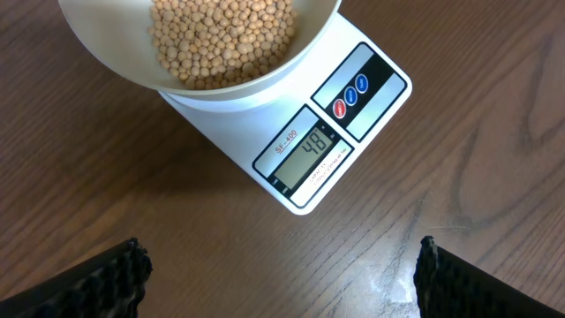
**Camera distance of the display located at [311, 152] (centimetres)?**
around 23.8 cm

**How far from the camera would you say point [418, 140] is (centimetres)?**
around 25.6 cm

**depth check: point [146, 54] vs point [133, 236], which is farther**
point [133, 236]

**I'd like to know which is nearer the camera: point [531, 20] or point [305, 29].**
point [305, 29]

